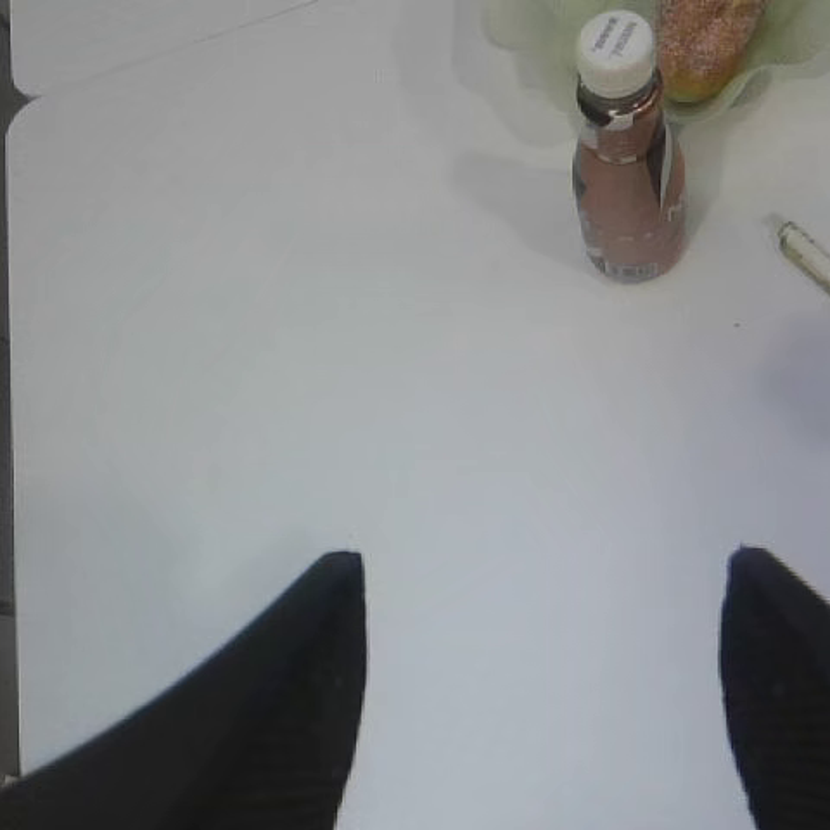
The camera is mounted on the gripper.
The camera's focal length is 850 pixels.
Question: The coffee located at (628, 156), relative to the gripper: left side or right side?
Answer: right

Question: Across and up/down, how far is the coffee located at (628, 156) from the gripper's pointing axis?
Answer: 0.043 m right and 0.031 m up

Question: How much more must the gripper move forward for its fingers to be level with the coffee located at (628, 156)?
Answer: 0.300 m

